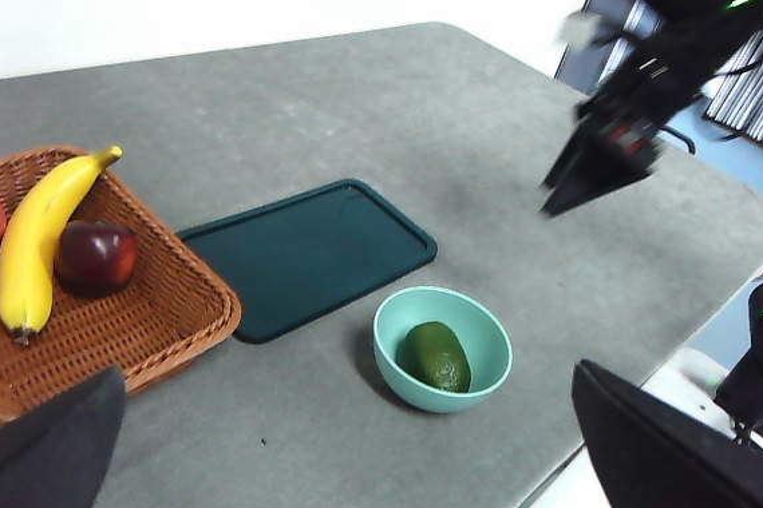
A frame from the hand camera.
[request] Would it be false to say the dark maroon fruit @ (95, 256) is to the left of the avocado @ (435, 358) from the camera's view?
[reply] No.
[request] Say someone nudges the dark maroon fruit @ (95, 256) straight toward the middle of the picture. Would it slide right or left?
[reply] Right.
